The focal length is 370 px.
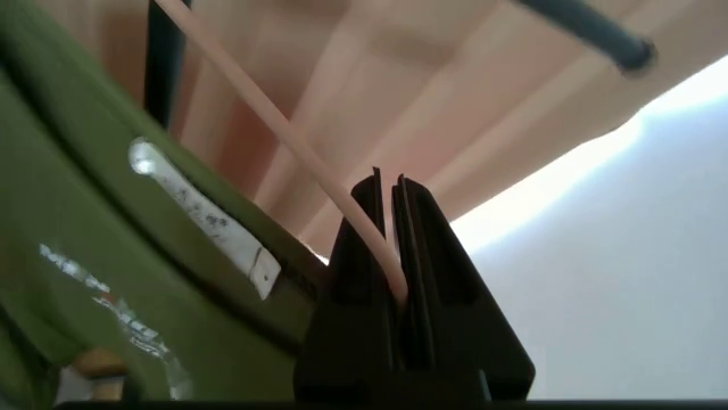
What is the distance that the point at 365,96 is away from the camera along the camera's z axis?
0.647 m

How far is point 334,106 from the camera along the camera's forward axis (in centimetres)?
65.8

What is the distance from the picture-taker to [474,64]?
0.619 metres

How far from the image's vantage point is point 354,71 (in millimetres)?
587

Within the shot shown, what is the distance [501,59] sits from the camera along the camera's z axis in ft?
1.982

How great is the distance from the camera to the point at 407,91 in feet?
2.157

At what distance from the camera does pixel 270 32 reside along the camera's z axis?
1.592 ft

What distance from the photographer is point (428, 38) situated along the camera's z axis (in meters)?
0.556

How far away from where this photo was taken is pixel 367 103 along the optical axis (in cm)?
66.5
